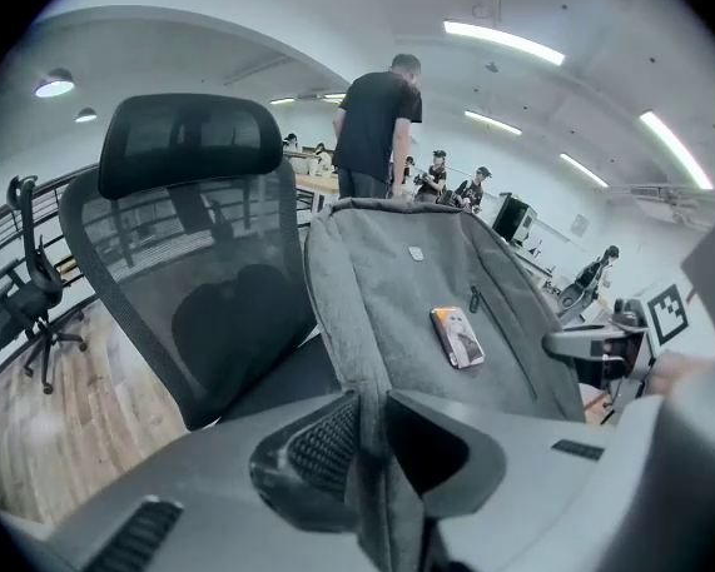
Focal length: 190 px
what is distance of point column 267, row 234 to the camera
43.9 centimeters.
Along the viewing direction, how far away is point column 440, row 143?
406.7 centimeters.
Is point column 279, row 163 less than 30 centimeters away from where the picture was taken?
No.
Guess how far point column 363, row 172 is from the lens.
105.5 centimeters.
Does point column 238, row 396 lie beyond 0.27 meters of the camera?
Yes.
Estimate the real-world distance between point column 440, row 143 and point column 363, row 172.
479.7 centimeters.
